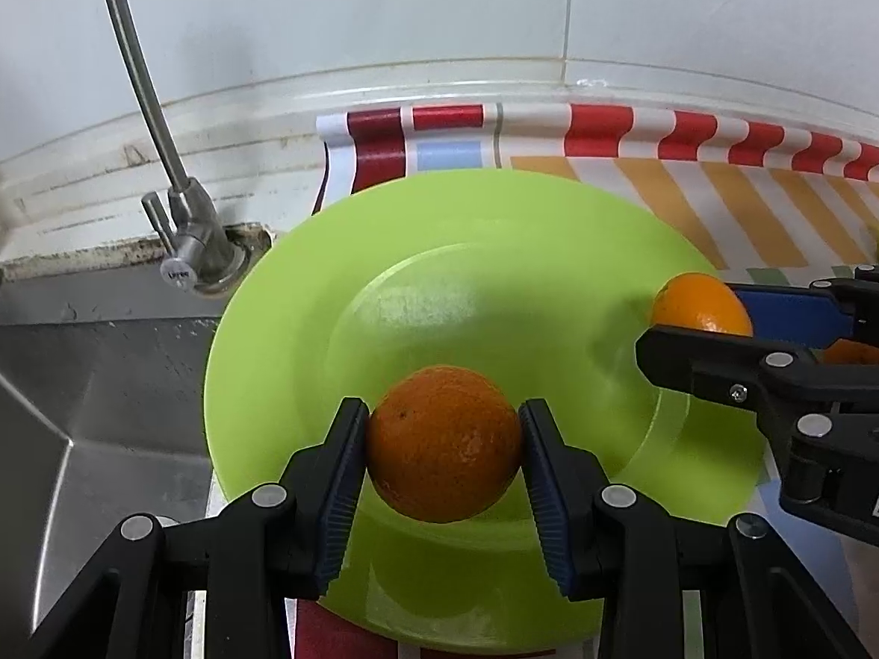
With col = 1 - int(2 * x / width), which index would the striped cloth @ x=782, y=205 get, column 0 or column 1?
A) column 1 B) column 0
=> B
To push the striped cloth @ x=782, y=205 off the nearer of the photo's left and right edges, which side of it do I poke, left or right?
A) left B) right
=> A
